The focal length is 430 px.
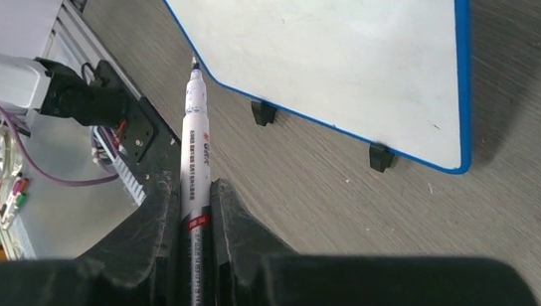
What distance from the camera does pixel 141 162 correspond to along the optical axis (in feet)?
2.09

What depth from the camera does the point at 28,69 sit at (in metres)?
0.51

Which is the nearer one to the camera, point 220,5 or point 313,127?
point 220,5

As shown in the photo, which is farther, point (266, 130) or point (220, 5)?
point (266, 130)

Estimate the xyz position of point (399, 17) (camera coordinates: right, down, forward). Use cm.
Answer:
(7.4, -7.9, 25.9)

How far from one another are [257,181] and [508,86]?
26.4cm

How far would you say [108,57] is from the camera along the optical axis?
2.294 feet

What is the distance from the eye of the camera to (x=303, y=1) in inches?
11.72

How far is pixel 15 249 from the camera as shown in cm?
91.2

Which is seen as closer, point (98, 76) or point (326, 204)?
point (326, 204)

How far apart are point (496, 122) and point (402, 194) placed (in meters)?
0.10

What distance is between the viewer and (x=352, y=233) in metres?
0.44

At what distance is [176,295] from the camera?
10.6 centimetres

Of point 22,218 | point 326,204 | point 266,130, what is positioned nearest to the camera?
point 326,204

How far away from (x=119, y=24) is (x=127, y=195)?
0.933 ft

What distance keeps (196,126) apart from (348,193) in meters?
0.31

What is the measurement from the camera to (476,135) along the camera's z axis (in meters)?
0.38

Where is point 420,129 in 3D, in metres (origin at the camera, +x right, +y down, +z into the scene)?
(0.110, -0.018, 0.341)

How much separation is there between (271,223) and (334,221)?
0.08 metres

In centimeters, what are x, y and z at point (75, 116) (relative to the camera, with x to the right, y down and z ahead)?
(-27.7, -5.1, 57.6)

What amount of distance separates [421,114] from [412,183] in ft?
0.33

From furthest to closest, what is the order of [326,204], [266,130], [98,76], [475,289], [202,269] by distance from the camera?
[98,76] > [266,130] > [326,204] > [202,269] > [475,289]

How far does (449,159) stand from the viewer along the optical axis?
349 mm
